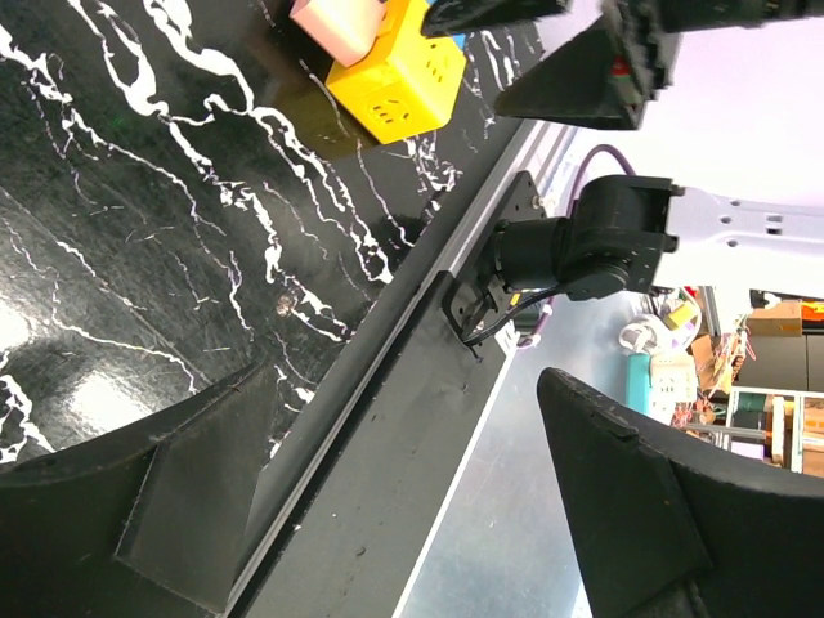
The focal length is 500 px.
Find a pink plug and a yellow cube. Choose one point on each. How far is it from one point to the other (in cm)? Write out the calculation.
Pink plug: pixel (344, 26), depth ≈ 28.0 cm
Yellow cube: pixel (402, 89), depth ≈ 29.9 cm
Difference in the image plane ≈ 4.2 cm
Depth difference = 29.9 - 28.0 = 1.9 cm
Distance = √(difference in the image plane² + depth difference²) = √(4.2² + 1.9²) = 4.6 cm
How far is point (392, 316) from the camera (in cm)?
38.1
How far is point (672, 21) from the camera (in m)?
0.22
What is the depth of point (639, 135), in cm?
65.3
